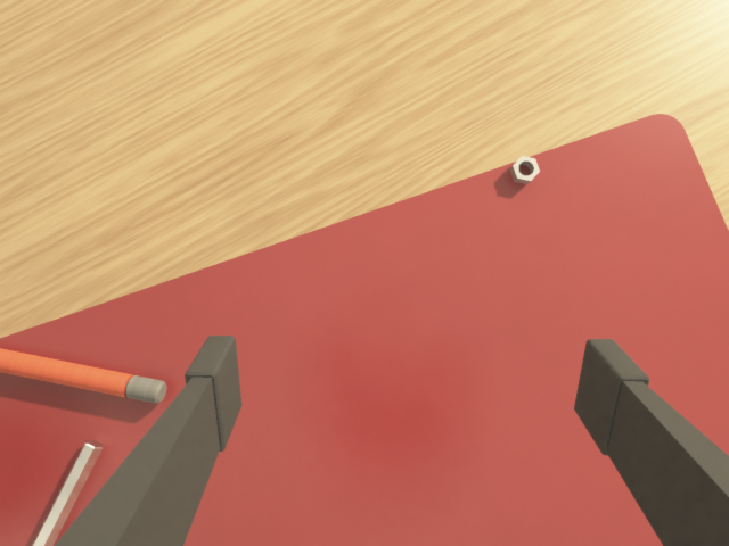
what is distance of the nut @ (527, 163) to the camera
207 mm
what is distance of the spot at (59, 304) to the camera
209 mm
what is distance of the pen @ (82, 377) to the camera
197 mm
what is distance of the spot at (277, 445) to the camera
200 mm
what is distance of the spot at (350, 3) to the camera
220 mm
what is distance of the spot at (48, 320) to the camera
209 mm
